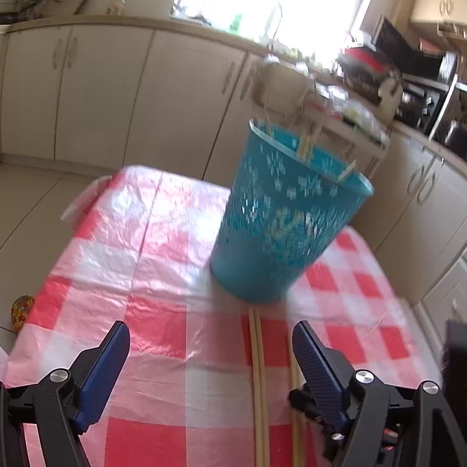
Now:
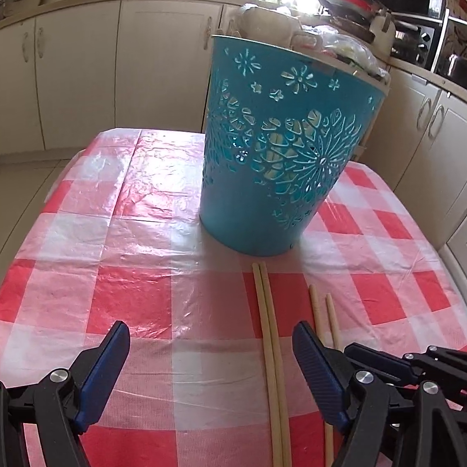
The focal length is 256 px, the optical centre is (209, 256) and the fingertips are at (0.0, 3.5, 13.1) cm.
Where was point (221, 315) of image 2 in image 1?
[223, 345]
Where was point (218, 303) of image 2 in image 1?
[221, 336]
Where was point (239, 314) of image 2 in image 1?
[236, 346]
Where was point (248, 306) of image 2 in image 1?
[243, 341]
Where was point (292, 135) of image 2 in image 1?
[296, 221]
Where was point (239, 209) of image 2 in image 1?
[245, 267]
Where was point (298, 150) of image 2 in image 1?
[298, 232]
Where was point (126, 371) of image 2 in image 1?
[149, 380]
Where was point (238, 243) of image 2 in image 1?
[239, 291]
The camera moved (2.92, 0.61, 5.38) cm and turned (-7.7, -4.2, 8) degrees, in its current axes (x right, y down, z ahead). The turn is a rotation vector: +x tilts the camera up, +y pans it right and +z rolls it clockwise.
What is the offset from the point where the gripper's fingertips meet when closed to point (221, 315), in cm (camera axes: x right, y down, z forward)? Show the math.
Same point in image 1: (223, 345)
Lens distortion: small
Corrected for the turn = (223, 345) rotated by (7.7, 4.2, -8) degrees = (251, 305)
Shift in x = 251 - 221 = 30 px
Pixels from centre = 251 - 209 = 42 px
Depth = (focal length × move right - pixels from centre × move ahead) / shift = (256 × 2.92 - 42 × 5.38) / 30 = (747.52 - 225.96) / 30 = 521.56 / 30 = 17.4 cm
Right of the camera = (x - centre x) × depth / focal length = (221 - 209) × 17.4 / 256 = 0.8 cm
Down from the camera = (y - centre y) × depth / focal length = (315 - 256) × 17.4 / 256 = 4.0 cm
Offset = (right, down, depth) - fingertips = (0.8, 4.0, 17.4) - (0.0, 3.5, 13.1) = (0.8, 0.5, 4.3) cm
Between the fingers? no
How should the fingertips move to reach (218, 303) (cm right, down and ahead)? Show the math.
Same point in image 1: (221, 336)
Lens distortion: small
Corrected for the turn = (221, 336) rotated by (7.7, 4.2, -8) degrees = (248, 296)
Shift in x = 248 - 218 = 30 px
Pixels from centre = 248 - 209 = 39 px
Depth = (focal length × move right - pixels from centre × move ahead) / shift = (256 × 2.92 - 39 × 5.38) / 30 = (747.52 - 209.82) / 30 = 537.7 / 30 = 17.9 cm
Right of the camera = (x - centre x) × depth / focal length = (218 - 209) × 17.9 / 256 = 0.6 cm
Down from the camera = (y - centre y) × depth / focal length = (303 - 256) × 17.9 / 256 = 3.3 cm
Offset = (right, down, depth) - fingertips = (0.6, 3.3, 17.9) - (0.0, 3.5, 13.1) = (0.6, -0.2, 4.8) cm
Between the fingers? no
